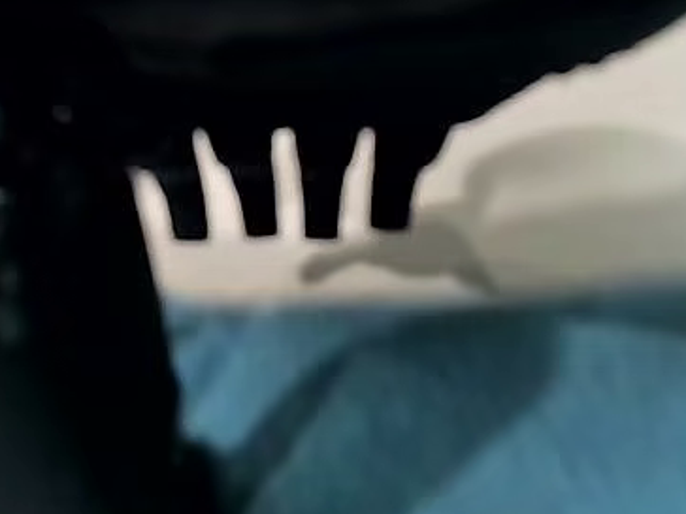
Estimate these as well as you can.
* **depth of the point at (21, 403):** 6.6 cm
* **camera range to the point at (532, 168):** 21.3 cm
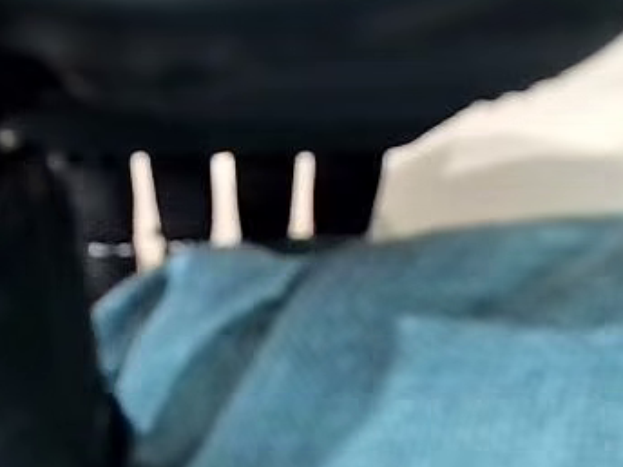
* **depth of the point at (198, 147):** 8.3 cm
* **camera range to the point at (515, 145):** 20.0 cm
